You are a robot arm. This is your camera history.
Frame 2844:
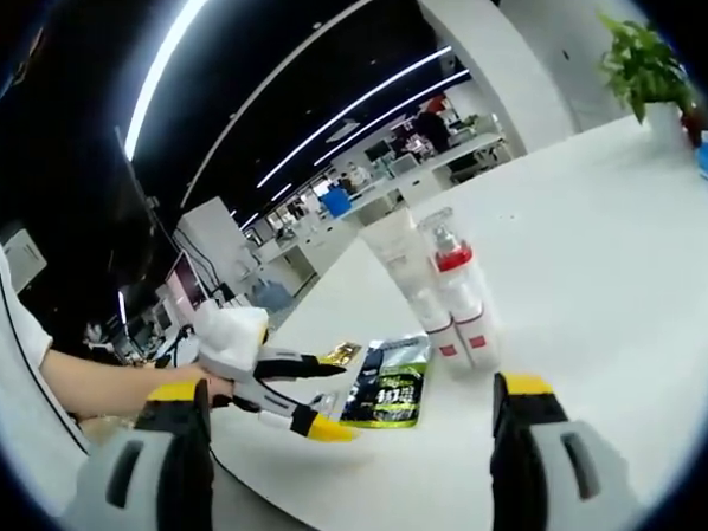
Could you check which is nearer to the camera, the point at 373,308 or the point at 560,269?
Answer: the point at 560,269
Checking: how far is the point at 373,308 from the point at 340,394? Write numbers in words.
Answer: twenty-two centimetres
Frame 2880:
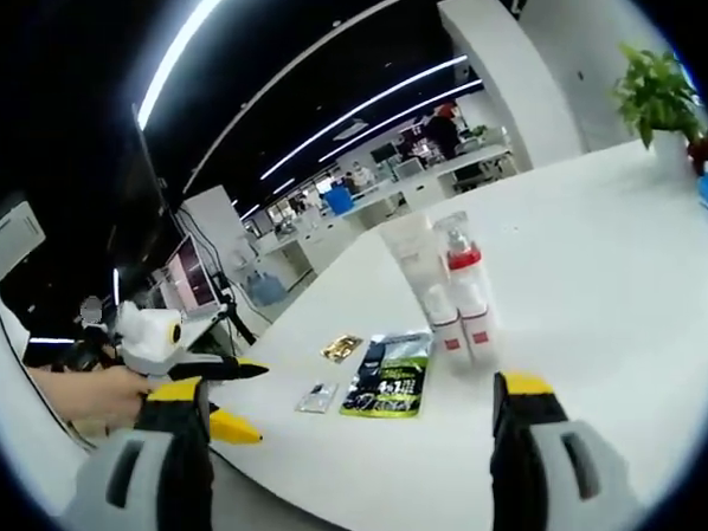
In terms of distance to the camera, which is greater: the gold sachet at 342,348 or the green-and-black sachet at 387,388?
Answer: the gold sachet
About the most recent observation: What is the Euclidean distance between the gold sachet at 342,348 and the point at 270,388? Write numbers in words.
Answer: sixteen centimetres
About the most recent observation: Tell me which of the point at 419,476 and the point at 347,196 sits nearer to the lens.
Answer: the point at 419,476
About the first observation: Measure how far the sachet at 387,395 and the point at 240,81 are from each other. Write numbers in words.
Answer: three hundred sixteen centimetres
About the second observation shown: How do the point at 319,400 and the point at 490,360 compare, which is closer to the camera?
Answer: the point at 490,360
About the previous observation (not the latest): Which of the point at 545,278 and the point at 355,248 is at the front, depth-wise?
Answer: the point at 545,278
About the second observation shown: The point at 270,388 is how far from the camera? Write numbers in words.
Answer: forty-two centimetres
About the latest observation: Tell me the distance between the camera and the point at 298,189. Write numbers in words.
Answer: five hundred twenty-one centimetres
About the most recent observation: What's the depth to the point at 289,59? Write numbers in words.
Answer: two hundred seven centimetres
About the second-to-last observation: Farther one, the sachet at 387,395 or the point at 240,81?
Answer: the point at 240,81
